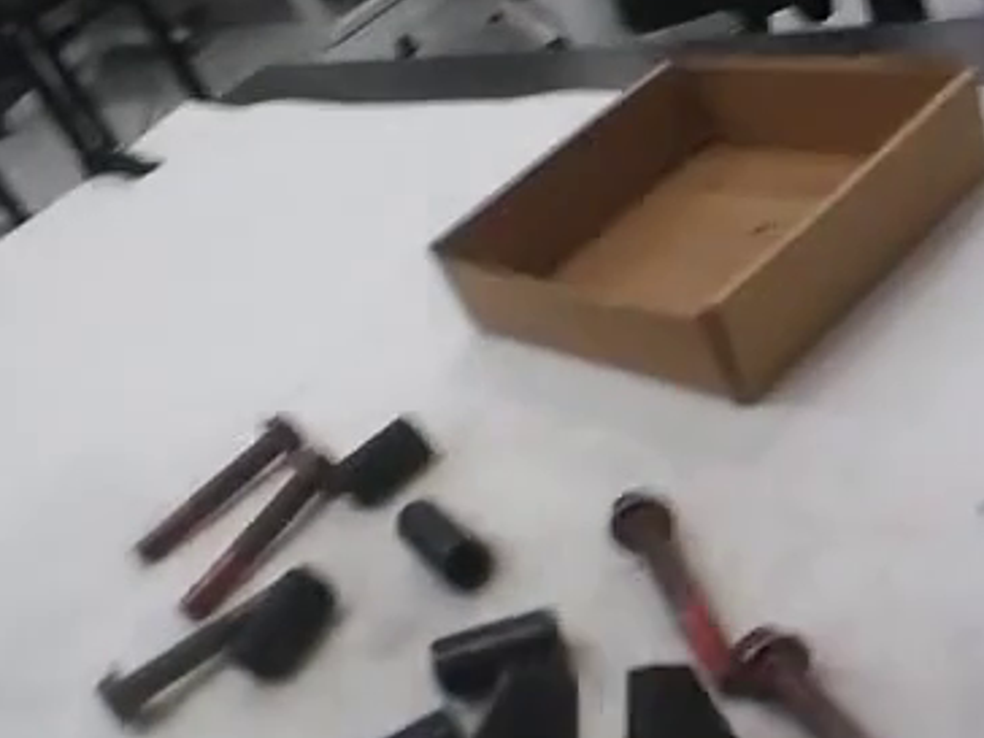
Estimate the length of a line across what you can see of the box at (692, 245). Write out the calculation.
True span ≈ 17.2 cm
Edges: (558, 350), (936, 57)
Span in the image = √((936 - 558)² + (350 - 57)²) = 478 px
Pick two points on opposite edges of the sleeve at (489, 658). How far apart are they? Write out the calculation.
True span ≈ 3.5 cm
Edges: (434, 677), (559, 636)
Span in the image = √((559 - 434)² + (677 - 636)²) = 132 px
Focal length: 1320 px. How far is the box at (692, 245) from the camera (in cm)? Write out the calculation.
Depth = focal length × true span / span in the image = 1320 × 17.2 / 478 = 47.5 cm
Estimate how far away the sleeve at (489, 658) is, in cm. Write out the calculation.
Depth = focal length × true span / span in the image = 1320 × 3.5 / 132 = 35.0 cm
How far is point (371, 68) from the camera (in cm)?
83.7
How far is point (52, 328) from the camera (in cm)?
67.2
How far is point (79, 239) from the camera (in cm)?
77.1
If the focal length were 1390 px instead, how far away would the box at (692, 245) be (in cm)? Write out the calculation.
Depth = focal length × true span / span in the image = 1390 × 17.2 / 478 = 50.0 cm
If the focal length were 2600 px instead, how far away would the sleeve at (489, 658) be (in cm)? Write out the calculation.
Depth = focal length × true span / span in the image = 2600 × 3.5 / 132 = 68.9 cm
